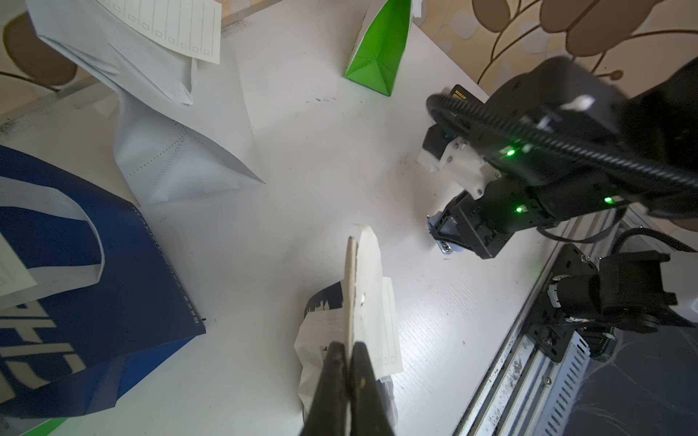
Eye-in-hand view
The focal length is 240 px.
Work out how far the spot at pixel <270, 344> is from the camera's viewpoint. 0.313 m
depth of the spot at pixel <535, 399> 0.358 m
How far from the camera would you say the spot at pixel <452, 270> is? 0.396 m
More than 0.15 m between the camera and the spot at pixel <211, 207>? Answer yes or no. Yes
